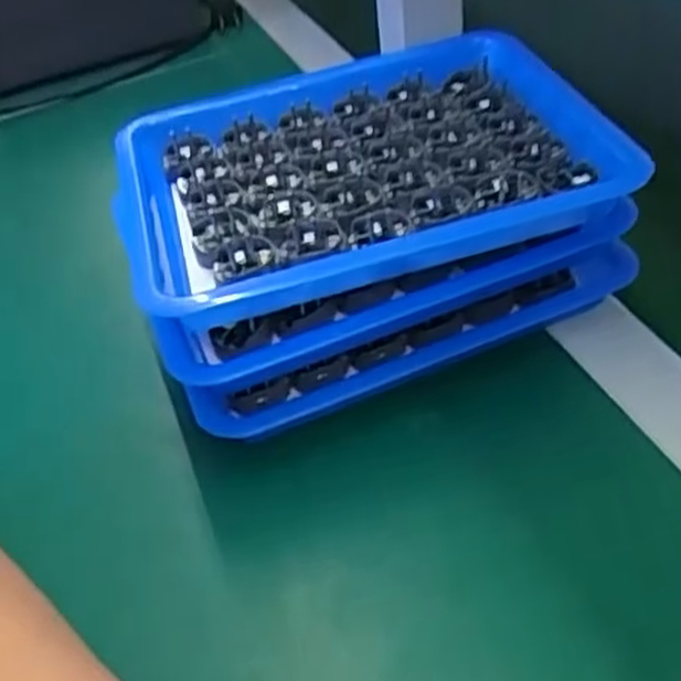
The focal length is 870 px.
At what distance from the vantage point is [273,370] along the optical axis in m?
0.361

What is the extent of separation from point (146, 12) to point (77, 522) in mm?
515

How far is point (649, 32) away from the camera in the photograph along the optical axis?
5.277ft

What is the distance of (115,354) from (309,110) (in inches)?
6.71

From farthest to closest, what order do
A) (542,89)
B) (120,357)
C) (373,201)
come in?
1. (120,357)
2. (542,89)
3. (373,201)

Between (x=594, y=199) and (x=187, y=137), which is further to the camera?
(x=187, y=137)

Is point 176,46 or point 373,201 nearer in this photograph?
point 373,201

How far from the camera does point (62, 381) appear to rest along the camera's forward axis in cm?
48.8

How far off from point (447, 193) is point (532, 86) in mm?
95

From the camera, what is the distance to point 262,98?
0.451 m

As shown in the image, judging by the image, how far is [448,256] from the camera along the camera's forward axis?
0.353 meters

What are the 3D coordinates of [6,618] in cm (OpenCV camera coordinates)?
(-9.5, 7.8, 25.2)

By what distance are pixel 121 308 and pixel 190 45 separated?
1.167 feet

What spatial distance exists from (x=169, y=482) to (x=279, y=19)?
2.323 ft

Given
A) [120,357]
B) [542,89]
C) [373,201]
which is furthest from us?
[120,357]

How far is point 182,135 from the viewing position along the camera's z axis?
17.37 inches

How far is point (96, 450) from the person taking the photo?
421 millimetres

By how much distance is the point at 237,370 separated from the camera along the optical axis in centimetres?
34.4

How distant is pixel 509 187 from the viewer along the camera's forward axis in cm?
37.2

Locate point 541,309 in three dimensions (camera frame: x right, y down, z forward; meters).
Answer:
(0.091, -0.014, 0.391)

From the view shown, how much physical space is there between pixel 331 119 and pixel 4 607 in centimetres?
28.1

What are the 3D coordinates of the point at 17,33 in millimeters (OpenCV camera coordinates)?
(-265, -252, 700)
